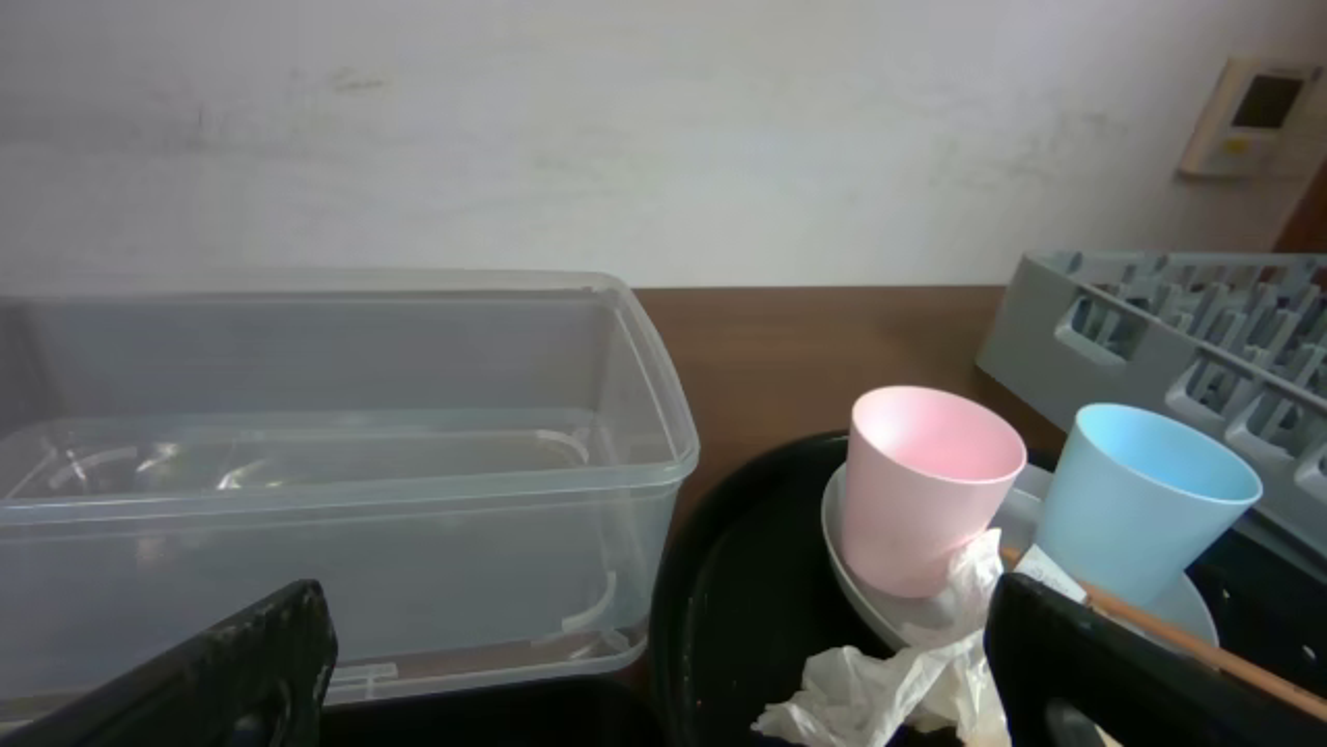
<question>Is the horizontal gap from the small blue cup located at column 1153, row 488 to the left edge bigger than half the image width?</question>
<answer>Yes</answer>
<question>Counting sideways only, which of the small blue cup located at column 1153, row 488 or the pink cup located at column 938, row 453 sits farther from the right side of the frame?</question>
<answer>The pink cup</answer>
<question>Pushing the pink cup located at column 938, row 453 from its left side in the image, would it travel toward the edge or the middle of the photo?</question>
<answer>The edge</answer>
